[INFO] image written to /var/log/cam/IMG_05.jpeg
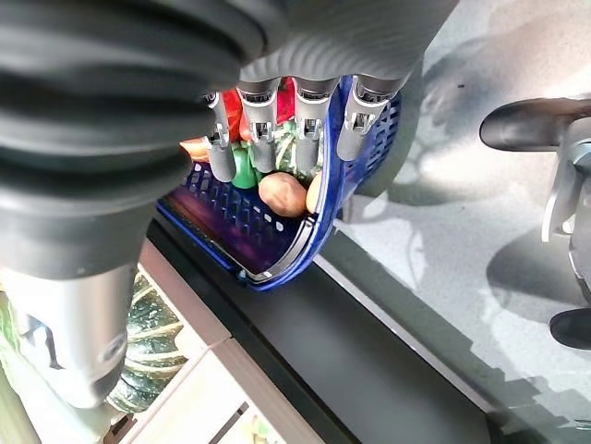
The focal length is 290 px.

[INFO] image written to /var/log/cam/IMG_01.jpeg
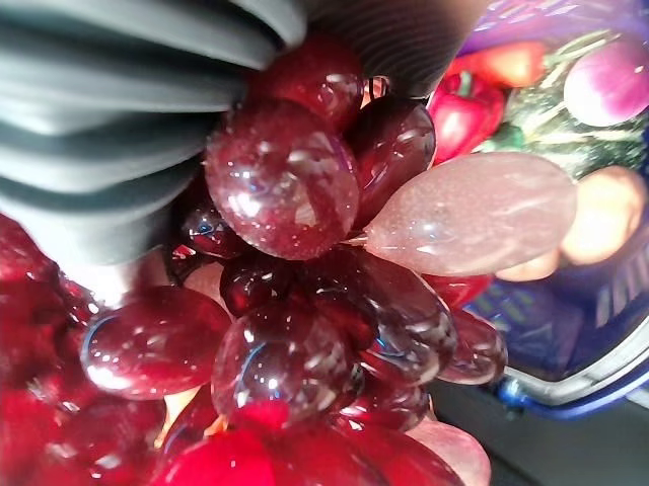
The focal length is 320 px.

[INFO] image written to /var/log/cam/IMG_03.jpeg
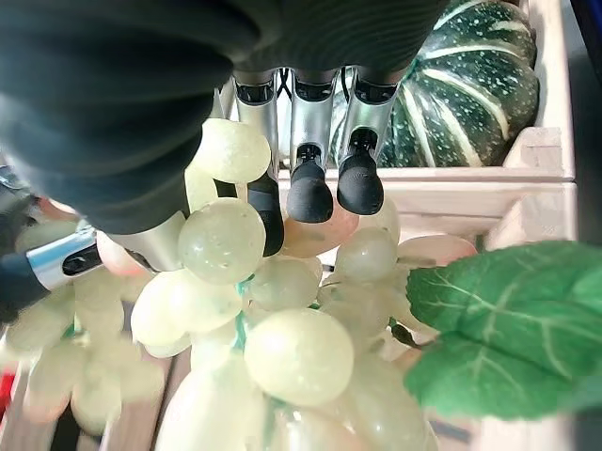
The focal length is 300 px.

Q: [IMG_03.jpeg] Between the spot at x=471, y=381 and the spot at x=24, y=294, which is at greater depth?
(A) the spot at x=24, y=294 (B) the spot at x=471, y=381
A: A
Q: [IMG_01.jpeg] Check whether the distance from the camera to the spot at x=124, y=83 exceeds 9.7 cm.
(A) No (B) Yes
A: A
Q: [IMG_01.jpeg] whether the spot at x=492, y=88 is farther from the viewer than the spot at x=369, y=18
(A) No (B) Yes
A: B
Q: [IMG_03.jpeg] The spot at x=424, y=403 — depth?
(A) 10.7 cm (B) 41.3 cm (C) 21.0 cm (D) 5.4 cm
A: A
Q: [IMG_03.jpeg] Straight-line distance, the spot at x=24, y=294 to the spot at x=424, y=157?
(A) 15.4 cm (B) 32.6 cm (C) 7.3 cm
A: B
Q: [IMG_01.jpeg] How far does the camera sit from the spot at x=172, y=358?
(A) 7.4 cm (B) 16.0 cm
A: A
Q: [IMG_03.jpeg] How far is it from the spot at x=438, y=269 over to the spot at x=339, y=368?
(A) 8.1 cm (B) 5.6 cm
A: B
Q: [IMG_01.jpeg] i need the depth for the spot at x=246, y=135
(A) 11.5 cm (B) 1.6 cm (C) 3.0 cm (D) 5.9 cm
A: D
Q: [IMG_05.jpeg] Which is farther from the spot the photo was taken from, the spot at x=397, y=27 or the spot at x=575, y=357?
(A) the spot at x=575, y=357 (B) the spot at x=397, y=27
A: A
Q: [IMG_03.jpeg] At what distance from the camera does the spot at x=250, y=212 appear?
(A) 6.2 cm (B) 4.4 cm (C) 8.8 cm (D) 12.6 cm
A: C
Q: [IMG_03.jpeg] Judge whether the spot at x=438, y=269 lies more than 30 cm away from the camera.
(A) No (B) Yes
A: A
